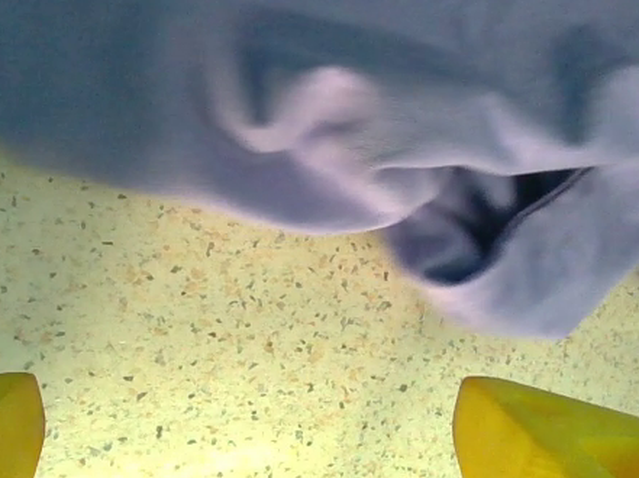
Input: Find the distance between the wrinkled cloth located at 436,51 and the camera. Measure in centimeters. A rough figure will do. Write numbers in words.
Output: Twenty centimetres.
Input: To aim at the wrinkled cloth located at 436,51, where should the TCP go, across and up or down? Measure in centimeters. A rough figure will do. Write numbers in words.
Output: Right by seven centimetres / up by three centimetres.
